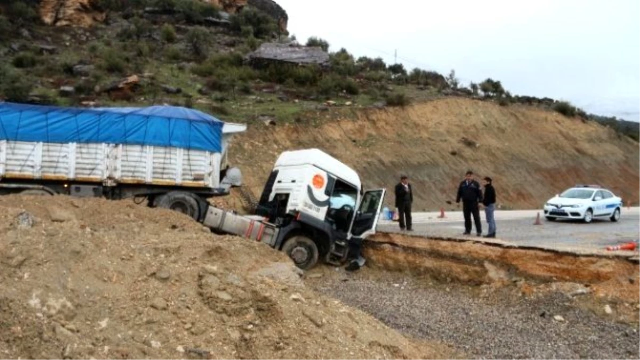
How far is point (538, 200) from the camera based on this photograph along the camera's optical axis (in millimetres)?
37594

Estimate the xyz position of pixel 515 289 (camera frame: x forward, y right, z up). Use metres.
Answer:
(11.49, 3.55, -2.00)

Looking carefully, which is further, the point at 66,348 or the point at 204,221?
the point at 204,221

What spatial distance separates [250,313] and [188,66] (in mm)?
31319

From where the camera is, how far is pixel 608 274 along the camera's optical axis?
10945 millimetres

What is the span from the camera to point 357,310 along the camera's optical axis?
28.4ft

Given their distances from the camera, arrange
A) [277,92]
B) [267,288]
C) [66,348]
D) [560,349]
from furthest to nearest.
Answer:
1. [277,92]
2. [560,349]
3. [267,288]
4. [66,348]

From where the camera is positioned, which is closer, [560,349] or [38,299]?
[38,299]

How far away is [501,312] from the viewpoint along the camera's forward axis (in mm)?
10617

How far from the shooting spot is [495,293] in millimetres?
11609

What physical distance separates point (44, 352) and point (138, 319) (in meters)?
0.99

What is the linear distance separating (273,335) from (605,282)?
686 cm

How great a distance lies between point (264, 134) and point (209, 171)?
47.7ft

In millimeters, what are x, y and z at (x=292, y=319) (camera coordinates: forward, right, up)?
(6930, -307, -1525)

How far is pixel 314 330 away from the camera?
22.7ft

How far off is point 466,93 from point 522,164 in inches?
310

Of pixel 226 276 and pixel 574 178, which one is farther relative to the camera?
pixel 574 178

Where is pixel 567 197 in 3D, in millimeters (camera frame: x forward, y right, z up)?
(23125, 9035, -624)

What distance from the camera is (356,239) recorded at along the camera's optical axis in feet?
44.8

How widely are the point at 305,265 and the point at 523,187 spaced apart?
27622mm

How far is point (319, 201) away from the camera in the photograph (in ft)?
43.2

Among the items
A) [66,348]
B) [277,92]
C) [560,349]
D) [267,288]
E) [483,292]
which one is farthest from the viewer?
[277,92]

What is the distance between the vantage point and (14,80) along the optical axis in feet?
90.5
